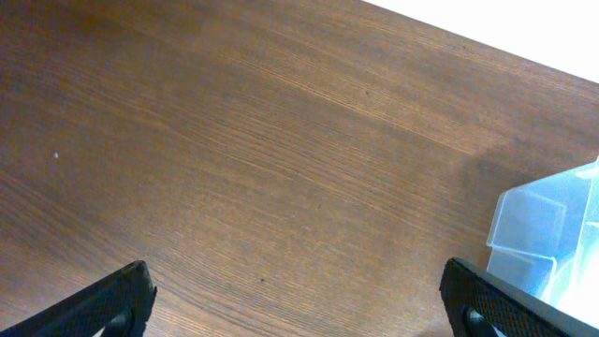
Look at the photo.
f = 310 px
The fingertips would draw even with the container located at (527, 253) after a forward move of 0.180 m.
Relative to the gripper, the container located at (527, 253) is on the right.
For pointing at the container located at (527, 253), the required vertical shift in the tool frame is down.
